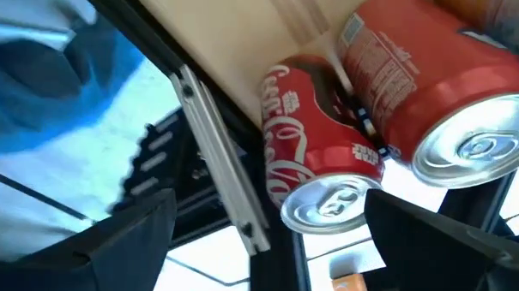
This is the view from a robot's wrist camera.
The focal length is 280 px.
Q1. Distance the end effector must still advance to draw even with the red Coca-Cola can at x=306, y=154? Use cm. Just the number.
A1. 5.3

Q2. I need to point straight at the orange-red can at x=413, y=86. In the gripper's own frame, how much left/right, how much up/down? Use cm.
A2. right by 6.4 and up by 4.1

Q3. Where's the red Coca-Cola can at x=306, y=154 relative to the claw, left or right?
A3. right

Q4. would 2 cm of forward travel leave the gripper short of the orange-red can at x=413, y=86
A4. yes

